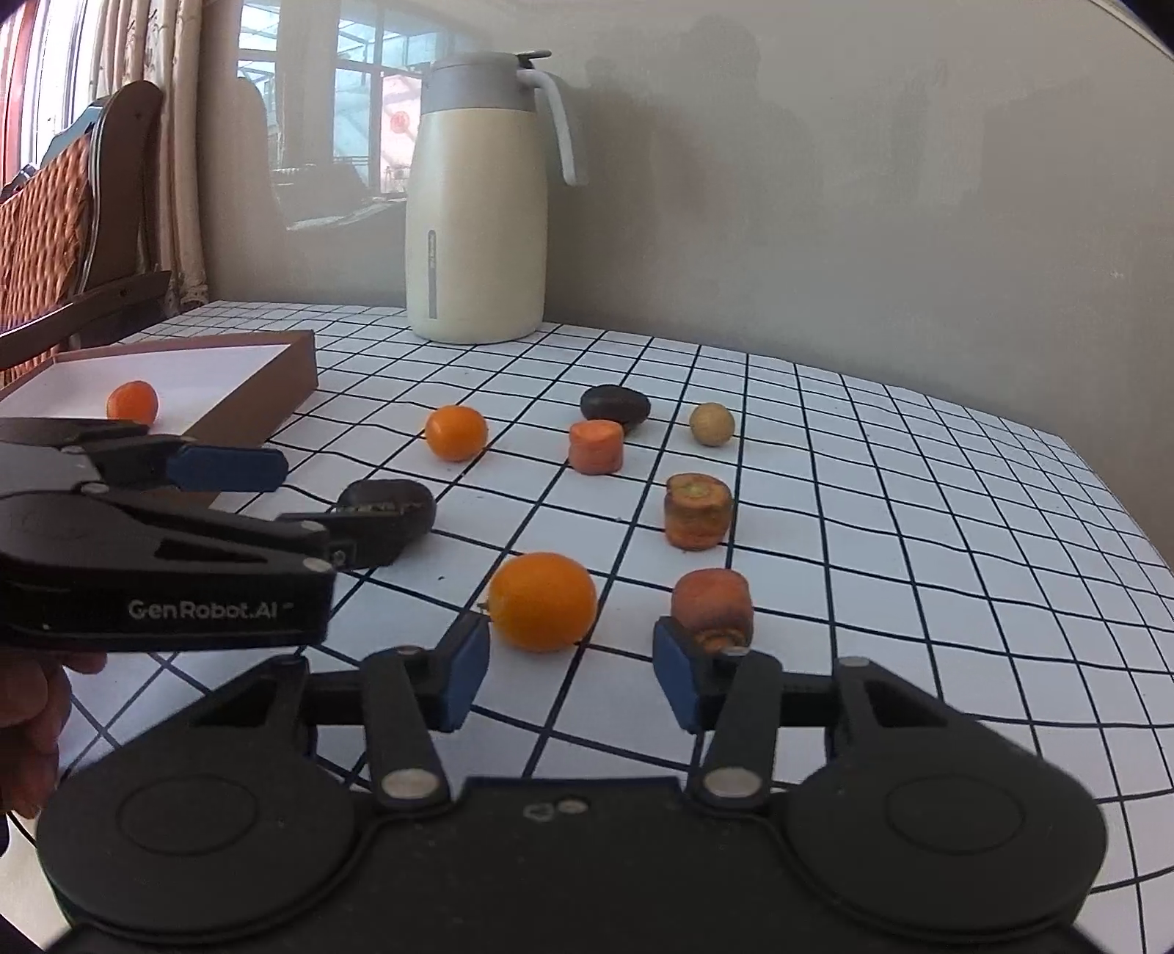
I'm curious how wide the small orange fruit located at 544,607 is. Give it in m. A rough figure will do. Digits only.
0.04
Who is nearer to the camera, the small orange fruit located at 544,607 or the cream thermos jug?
small orange fruit
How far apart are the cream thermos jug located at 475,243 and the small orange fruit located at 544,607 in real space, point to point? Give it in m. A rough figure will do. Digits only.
0.36
